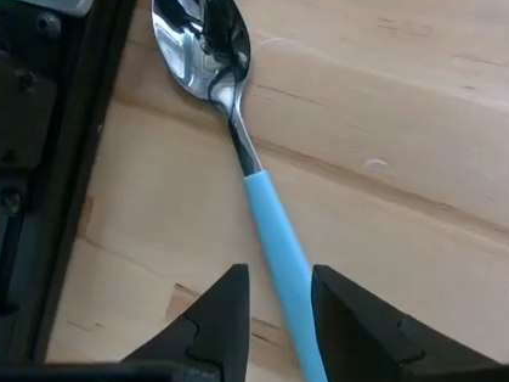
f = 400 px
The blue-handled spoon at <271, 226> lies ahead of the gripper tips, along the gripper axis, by 2.0 centimetres.
